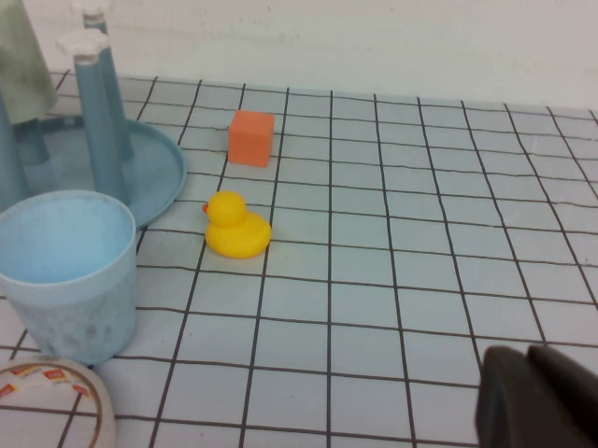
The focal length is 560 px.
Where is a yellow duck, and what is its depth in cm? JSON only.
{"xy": [235, 226], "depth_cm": 38.5}
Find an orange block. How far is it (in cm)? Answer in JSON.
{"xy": [251, 137], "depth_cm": 45.3}
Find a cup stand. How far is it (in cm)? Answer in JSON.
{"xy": [140, 169], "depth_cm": 45.0}
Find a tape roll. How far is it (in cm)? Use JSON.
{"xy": [51, 396], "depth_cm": 30.1}
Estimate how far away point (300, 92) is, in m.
0.569
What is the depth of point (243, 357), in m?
0.330
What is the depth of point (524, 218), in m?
0.451
